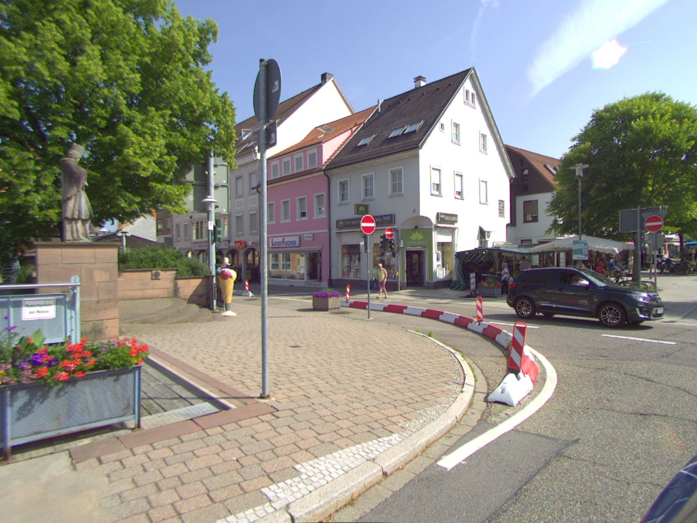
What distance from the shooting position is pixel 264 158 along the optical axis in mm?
4177

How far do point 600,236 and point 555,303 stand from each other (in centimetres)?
1321

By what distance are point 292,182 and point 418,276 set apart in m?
11.6

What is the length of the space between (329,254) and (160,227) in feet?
157

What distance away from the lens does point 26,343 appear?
6.34 meters

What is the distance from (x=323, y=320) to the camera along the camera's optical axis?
12.2 m

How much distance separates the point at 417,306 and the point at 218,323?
28.4 ft

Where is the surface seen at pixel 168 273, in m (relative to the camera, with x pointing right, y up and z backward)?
(-6.25, -0.42, -14.96)

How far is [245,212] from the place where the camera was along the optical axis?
3727cm

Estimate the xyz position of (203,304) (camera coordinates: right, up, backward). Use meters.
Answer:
(-5.30, -1.50, -15.76)

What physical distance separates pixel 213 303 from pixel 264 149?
13528mm

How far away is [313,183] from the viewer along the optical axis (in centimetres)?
3017

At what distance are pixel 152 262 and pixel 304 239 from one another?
54.8 feet

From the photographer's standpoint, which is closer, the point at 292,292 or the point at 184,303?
the point at 184,303

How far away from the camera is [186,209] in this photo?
14.0m

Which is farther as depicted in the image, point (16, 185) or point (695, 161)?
point (695, 161)

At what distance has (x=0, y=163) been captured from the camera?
11827 millimetres

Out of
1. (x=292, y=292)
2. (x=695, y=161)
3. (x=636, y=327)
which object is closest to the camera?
(x=636, y=327)

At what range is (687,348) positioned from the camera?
8251 mm

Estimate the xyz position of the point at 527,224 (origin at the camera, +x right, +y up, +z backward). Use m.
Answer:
(14.16, 2.81, -34.30)

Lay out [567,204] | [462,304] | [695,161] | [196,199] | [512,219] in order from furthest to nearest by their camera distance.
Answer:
[512,219] → [567,204] → [695,161] → [462,304] → [196,199]

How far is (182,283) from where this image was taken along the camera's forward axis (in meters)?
15.3

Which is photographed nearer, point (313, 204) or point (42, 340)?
point (42, 340)
